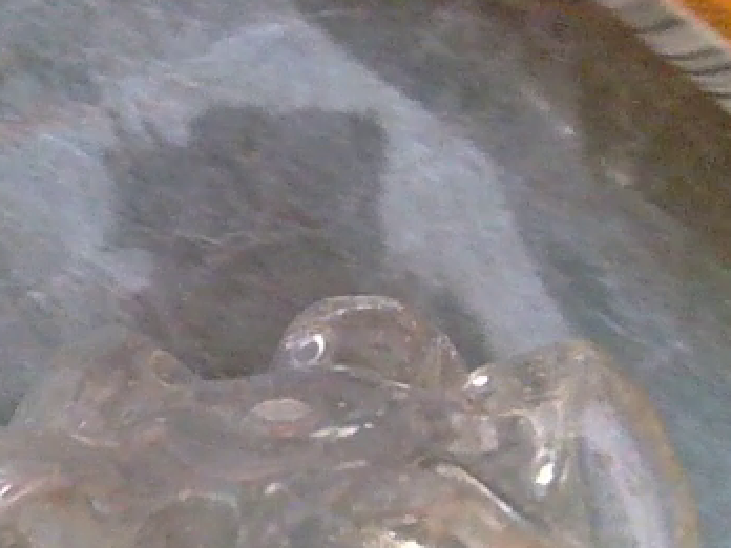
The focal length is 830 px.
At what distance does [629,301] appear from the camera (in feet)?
0.31

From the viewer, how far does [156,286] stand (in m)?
0.09

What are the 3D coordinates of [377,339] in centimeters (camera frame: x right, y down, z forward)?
(0.1, 0.7, 8.9)

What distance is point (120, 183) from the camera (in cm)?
8.7

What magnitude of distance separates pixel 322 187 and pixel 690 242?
0.04 m

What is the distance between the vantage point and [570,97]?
93mm

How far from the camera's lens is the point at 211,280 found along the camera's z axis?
0.291 ft

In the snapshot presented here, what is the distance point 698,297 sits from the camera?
97 millimetres

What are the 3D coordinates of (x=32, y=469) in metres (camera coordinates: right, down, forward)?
(-0.029, 0.017, 0.069)

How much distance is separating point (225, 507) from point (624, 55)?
64mm

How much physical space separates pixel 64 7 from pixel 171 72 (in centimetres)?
1.3

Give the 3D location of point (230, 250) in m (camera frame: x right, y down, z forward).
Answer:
(-0.015, -0.002, 0.089)

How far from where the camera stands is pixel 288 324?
0.297 feet

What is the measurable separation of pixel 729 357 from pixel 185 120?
66 mm

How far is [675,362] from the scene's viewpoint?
97mm

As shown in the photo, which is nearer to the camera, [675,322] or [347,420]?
[347,420]

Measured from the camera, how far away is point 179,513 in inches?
2.48
